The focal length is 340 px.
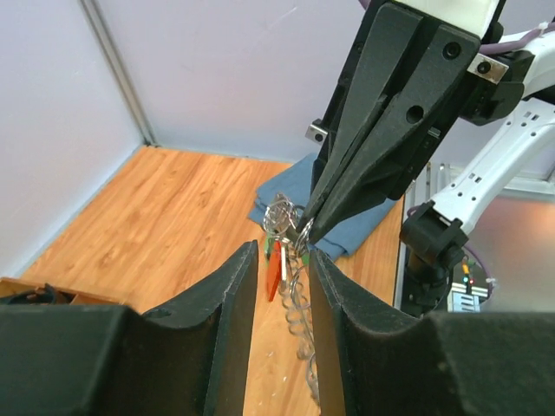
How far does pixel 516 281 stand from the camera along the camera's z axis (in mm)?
563

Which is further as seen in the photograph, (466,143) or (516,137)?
(466,143)

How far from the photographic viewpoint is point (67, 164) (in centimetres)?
76.3

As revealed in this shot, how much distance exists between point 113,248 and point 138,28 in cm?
49.5

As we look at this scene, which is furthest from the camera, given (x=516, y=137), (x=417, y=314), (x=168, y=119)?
(x=168, y=119)

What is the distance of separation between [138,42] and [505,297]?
2.989 ft

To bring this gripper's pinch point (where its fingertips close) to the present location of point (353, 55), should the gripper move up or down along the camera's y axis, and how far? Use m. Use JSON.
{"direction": "up", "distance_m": 0.107}

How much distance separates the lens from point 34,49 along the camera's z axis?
65.8 cm

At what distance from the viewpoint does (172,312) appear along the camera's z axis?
2.89 inches

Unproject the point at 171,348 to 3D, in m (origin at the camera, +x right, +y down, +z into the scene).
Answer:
(-0.016, 0.020, 0.048)

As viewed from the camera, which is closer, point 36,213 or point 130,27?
point 36,213

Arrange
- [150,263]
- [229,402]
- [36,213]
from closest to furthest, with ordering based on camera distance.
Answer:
[229,402], [150,263], [36,213]

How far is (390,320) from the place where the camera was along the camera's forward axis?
0.070 meters

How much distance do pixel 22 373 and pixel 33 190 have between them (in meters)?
0.832

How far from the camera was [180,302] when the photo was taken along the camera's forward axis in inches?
3.25

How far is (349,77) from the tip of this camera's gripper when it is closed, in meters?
0.115

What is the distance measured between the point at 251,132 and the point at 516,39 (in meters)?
0.628

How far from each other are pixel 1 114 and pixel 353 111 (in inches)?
28.66

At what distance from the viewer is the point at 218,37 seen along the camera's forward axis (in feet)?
2.365

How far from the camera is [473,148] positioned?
0.750 m

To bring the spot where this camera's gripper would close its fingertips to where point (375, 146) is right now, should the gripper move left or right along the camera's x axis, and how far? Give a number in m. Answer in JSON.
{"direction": "right", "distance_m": 0.047}

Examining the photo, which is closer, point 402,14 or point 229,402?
point 229,402

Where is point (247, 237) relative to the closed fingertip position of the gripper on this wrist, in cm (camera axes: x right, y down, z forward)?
(-7.0, 3.4, 53.5)

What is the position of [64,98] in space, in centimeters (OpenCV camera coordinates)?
(-47.8, -24.7, 73.3)

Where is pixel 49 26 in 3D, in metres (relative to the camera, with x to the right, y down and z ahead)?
(-0.474, -0.376, 0.681)

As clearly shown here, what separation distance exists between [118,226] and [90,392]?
787 mm

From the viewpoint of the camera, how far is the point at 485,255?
1.981 ft
